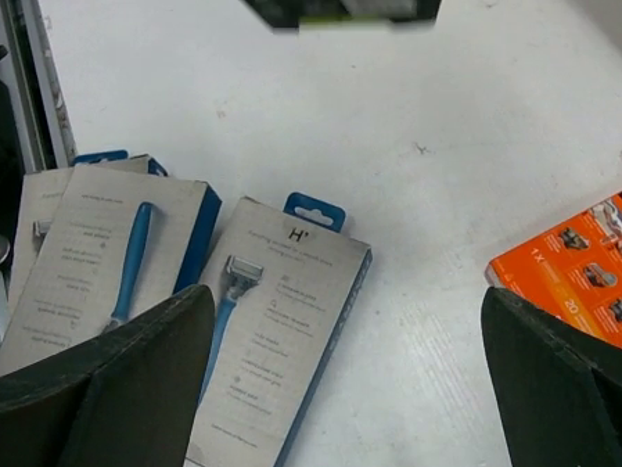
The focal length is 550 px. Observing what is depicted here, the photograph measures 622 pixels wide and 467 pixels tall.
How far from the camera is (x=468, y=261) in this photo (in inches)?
16.78

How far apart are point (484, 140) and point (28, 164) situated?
0.414 m

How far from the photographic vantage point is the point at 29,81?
56.9 cm

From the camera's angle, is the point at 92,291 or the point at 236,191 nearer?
the point at 92,291

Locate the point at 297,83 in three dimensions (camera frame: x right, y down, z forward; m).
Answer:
(-0.012, -0.139, 0.507)

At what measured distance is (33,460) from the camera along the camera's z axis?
7.0cm

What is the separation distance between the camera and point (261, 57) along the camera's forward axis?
524 millimetres

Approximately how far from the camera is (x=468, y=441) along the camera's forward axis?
1.257ft

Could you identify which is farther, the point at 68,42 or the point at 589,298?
the point at 68,42

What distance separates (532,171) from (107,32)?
1.438 ft

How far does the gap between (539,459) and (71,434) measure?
8.0cm

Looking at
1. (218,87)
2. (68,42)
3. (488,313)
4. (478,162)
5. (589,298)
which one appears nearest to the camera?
(488,313)

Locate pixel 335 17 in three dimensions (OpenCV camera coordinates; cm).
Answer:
(1.2, -10.0, 25.0)

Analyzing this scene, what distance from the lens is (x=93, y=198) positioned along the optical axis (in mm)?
417

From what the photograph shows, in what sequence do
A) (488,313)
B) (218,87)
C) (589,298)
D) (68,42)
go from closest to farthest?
1. (488,313)
2. (589,298)
3. (218,87)
4. (68,42)

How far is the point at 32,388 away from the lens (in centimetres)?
8.1

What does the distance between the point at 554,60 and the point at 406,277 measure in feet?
0.803

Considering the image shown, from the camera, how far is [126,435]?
0.315 feet

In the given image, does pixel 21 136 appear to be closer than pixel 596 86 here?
No

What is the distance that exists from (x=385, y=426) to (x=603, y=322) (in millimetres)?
172

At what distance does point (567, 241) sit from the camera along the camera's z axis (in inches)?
15.57

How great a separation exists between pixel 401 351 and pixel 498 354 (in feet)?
0.952

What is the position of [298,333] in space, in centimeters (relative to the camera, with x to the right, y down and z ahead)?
(-0.8, 7.1, 39.3)
